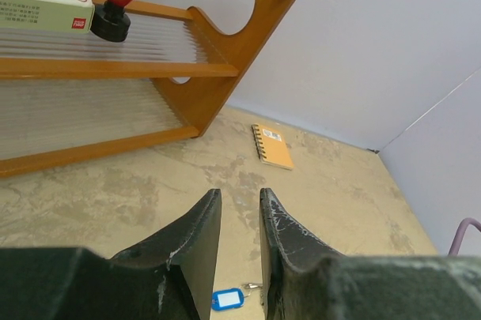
Pushing the red tag seen at (77, 24) in a straight line until it touches the blue tag seen at (227, 299): which way does the red tag seen at (77, 24) travel in the camera's view, left or right? Answer: right
If the red tag seen at (77, 24) is to end up where the blue tag seen at (227, 299) is now, must it go right or left in the camera view? Answer: right
